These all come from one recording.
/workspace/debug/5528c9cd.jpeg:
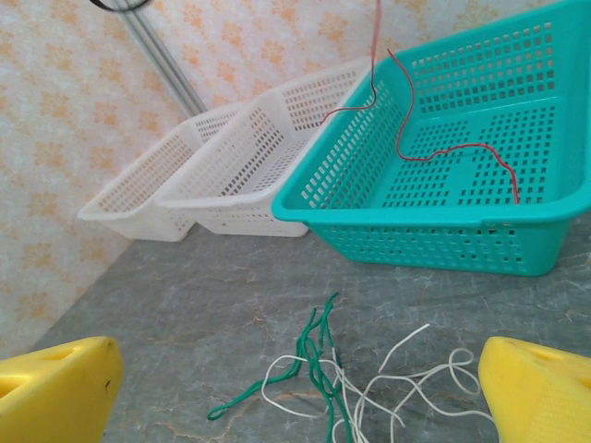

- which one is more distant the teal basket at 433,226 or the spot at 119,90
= spot at 119,90
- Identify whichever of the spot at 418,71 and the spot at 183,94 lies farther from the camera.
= spot at 183,94
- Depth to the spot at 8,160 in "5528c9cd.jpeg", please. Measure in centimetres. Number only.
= 62.7
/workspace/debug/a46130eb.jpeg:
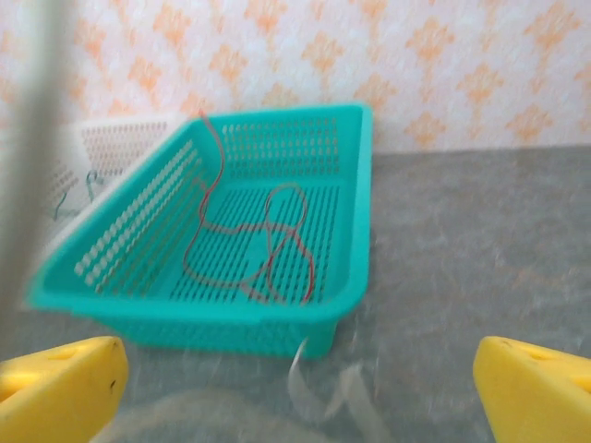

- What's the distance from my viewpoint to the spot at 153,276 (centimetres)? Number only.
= 39.1
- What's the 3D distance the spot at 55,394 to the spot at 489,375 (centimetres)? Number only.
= 9.5
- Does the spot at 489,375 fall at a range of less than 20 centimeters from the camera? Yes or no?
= yes
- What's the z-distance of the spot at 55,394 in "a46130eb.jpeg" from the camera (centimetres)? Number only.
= 6.9
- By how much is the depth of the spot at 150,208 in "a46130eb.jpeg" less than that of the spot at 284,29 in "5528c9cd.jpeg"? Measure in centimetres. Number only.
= 24.4
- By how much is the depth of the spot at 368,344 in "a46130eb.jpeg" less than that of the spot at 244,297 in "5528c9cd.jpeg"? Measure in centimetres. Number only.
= 13.4
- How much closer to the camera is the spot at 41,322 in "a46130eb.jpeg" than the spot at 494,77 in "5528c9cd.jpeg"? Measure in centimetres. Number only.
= 7.9
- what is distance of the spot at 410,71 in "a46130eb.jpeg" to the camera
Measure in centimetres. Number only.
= 49.7
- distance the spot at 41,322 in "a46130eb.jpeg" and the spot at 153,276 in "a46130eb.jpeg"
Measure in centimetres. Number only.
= 13.1
